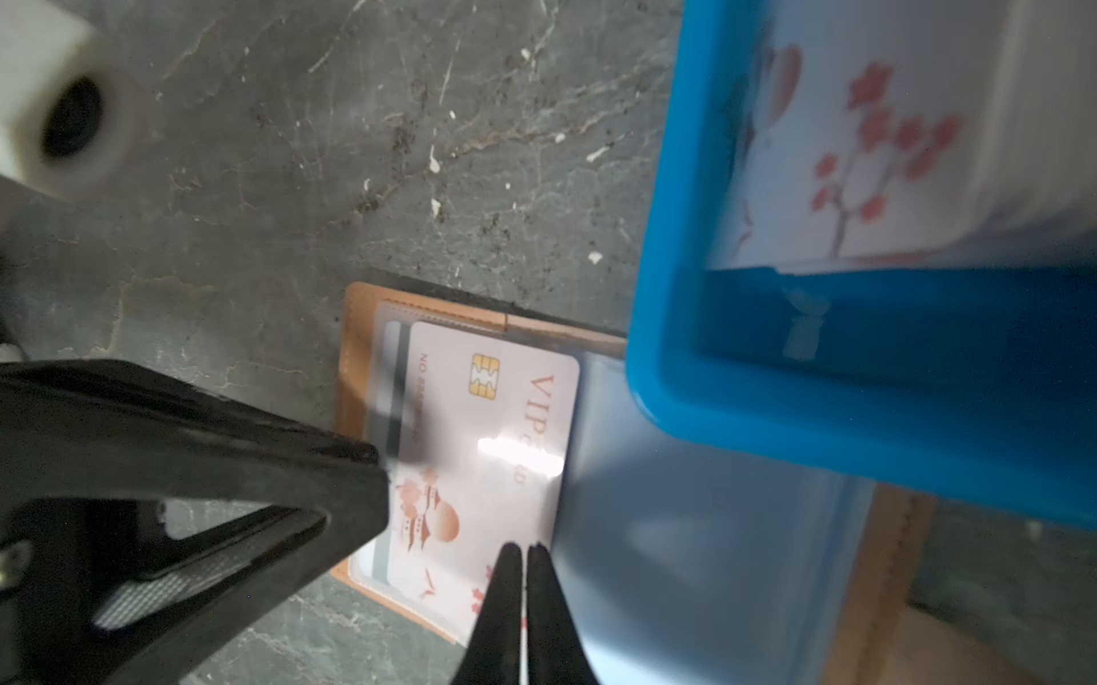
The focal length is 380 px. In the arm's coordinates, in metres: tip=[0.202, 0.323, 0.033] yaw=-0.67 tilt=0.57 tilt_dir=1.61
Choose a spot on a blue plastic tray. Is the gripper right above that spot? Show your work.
Blue plastic tray: at (943, 395)
Going straight down, the gripper lands at: (549, 535)
Gap right in the picture ≈ 0.084 m
Gap up in the picture ≈ 0.042 m
Picture right, in the arm's axes = (cos(yaw), sin(yaw)) = (cos(-0.67), sin(-0.67)) = (0.784, -0.621)
Picture up, in the arm's axes = (-sin(yaw), cos(yaw)) = (0.621, 0.784)
Move = gap right * picture right + gap up * picture up = 0.084 * (0.784, -0.621) + 0.042 * (0.621, 0.784) = (0.092, -0.019) m
New position = tip + move = (0.202, 0.323) + (0.092, -0.019) = (0.294, 0.304) m
Length of the move = sqrt(0.092^2 + (-0.019)^2) = 0.094 m
Lined up (within 0.02 m)? 0.094 >= 0.02, so no
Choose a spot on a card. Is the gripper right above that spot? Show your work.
Card: at (489, 391)
Going straight down, the gripper lands at: (549, 535)
Gap right in the picture ≈ -0.019 m
Gap up in the picture ≈ 0.037 m
Picture right, in the arm's axes = (cos(yaw), sin(yaw)) = (cos(-0.67), sin(-0.67)) = (0.784, -0.621)
Picture up, in the arm's axes = (-sin(yaw), cos(yaw)) = (0.621, 0.784)
Move = gap right * picture right + gap up * picture up = -0.019 * (0.784, -0.621) + 0.037 * (0.621, 0.784) = (0.008, 0.041) m
New position = tip + move = (0.202, 0.323) + (0.008, 0.041) = (0.210, 0.364) m
Length of the move = sqrt(0.008^2 + 0.041^2) = 0.042 m
Lined up (within 0.02 m)? 0.042 >= 0.02, so no
